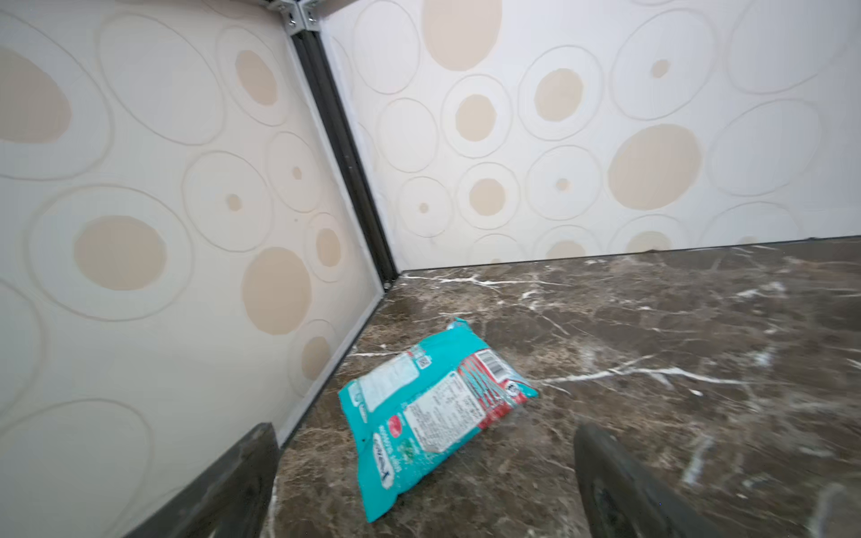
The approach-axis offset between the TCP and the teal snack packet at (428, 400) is 5 inches.
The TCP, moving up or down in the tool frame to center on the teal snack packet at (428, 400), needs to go 5 inches down.
